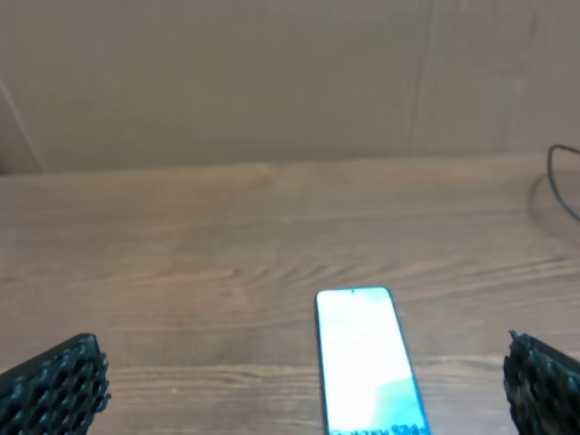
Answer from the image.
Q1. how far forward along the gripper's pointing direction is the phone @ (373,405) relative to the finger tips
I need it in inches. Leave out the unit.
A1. 5.4

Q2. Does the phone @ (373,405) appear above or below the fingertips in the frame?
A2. below

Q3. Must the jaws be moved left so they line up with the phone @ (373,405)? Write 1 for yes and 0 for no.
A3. 0

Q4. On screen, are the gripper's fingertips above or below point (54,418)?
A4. above

